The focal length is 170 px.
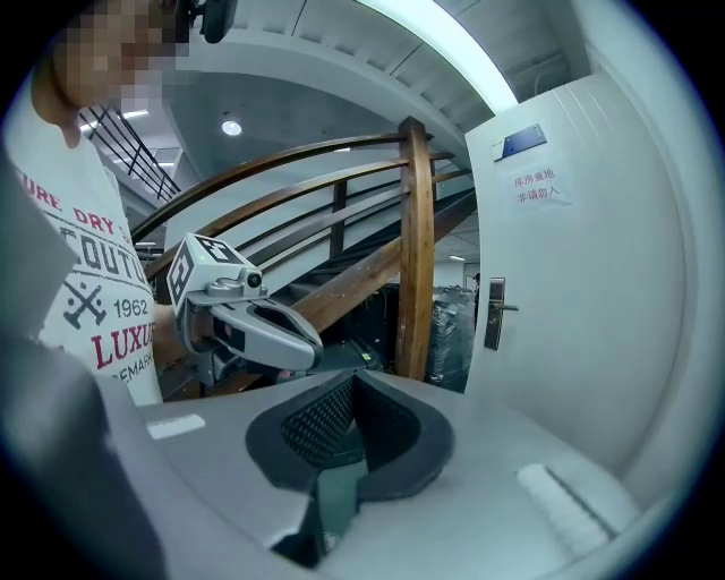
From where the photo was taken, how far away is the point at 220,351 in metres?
0.148

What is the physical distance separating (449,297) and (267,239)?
2095 millimetres

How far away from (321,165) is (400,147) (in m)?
1.570

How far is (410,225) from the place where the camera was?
3.348ft

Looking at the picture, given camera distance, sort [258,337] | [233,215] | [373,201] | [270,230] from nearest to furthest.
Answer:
[258,337] < [233,215] < [373,201] < [270,230]

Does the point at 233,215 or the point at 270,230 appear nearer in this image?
the point at 233,215

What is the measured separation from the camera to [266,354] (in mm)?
124

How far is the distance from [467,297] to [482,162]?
114.8 centimetres

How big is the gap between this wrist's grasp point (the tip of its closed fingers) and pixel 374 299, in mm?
1430

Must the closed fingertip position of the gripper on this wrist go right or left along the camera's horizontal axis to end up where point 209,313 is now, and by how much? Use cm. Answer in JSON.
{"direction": "left", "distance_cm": 14.0}

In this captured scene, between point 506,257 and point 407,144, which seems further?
point 407,144

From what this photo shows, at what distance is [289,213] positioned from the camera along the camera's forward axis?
199.1 centimetres

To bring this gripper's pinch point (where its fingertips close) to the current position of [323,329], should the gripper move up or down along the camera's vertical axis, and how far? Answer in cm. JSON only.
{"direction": "down", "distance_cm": 16.5}

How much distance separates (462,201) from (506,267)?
1.177 metres

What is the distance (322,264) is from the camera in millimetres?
2032

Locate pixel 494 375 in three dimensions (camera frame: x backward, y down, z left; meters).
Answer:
(-0.655, 0.424, -0.644)

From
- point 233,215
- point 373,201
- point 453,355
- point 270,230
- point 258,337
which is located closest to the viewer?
point 258,337

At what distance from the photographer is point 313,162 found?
206.7 cm

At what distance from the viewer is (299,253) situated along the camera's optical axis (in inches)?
80.36

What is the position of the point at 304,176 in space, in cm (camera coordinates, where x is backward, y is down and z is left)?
(-203.8, -153.3, 78.3)

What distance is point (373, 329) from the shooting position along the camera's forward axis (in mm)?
1574

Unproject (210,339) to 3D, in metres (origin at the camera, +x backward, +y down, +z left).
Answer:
(-0.147, 0.056, 0.165)

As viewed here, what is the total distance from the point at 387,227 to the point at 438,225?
4.025ft

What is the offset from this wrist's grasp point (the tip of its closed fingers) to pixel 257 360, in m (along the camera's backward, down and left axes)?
(-0.018, 0.008, 0.080)

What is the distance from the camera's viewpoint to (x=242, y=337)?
4.82 inches

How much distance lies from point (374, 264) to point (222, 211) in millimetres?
2042

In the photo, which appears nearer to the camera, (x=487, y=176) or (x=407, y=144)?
(x=487, y=176)
